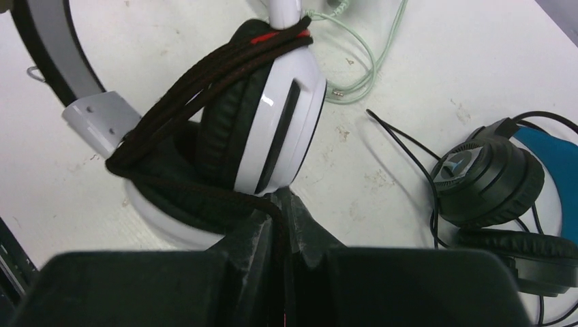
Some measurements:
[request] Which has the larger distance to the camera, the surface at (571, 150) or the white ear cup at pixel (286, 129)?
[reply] the surface at (571, 150)
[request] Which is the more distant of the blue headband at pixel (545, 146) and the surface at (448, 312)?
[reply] the blue headband at pixel (545, 146)
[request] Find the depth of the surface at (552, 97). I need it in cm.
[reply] 39.2 cm
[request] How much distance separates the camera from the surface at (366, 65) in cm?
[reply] 37.5 cm
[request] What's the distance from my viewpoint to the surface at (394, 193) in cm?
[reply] 35.2 cm
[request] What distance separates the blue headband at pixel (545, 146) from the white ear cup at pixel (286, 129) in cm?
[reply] 37.0 cm
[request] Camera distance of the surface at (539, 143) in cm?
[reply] 34.8 cm
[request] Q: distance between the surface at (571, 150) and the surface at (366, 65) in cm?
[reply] 25.3 cm
